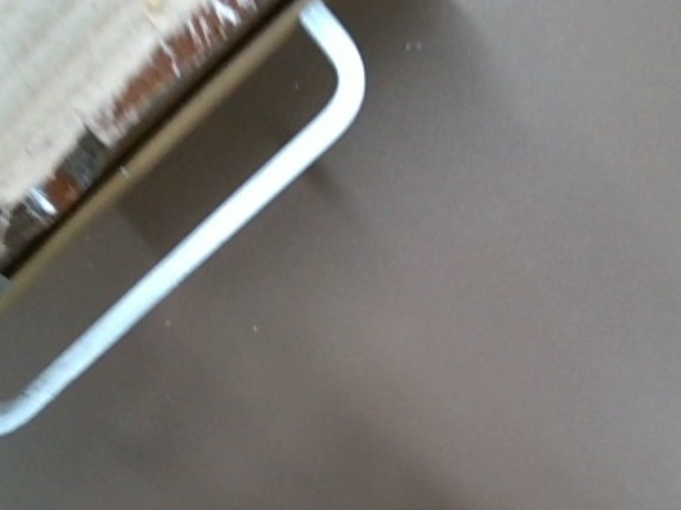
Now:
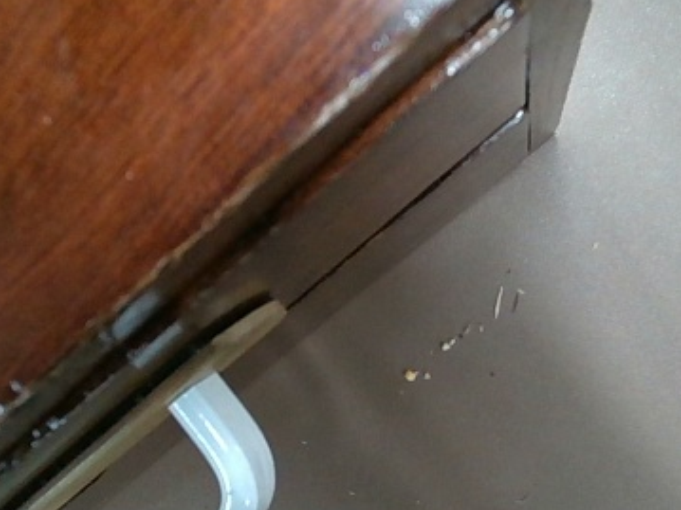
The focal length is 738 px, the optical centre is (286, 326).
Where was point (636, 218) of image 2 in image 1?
out of view
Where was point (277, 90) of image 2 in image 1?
out of view
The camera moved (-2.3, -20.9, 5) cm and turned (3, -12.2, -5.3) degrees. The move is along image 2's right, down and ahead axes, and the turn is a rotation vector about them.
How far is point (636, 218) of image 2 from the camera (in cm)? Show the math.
Match in image 1: out of view, so can't triangulate
Depth by eye ≈ 25.6 cm
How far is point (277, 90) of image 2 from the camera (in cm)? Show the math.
Match in image 1: out of view, so can't triangulate
Depth by eye ≈ 7.3 cm
